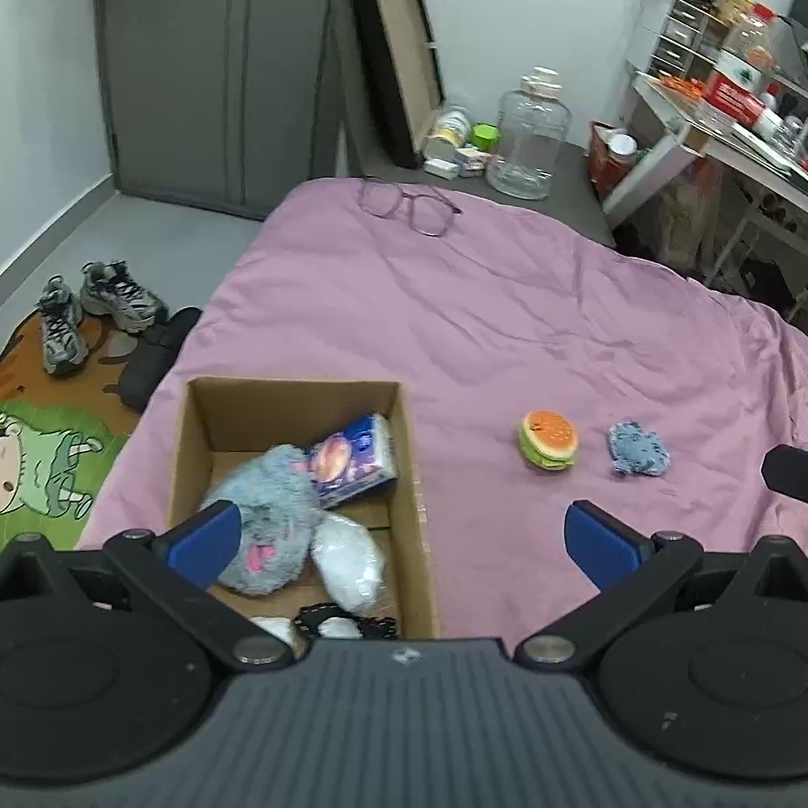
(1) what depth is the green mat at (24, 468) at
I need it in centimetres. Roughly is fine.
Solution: Around 77 cm.
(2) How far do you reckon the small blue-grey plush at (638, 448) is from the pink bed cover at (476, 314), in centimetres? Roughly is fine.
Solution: About 23 cm, straight-line.
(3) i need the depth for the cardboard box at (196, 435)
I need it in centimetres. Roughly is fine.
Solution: About 34 cm.
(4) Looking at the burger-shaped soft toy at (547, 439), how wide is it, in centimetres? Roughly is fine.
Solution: The burger-shaped soft toy at (547, 439): about 5 cm.
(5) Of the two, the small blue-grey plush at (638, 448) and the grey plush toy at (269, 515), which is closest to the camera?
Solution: The grey plush toy, it seems.
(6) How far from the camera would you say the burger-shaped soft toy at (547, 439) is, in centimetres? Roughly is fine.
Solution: About 42 cm.
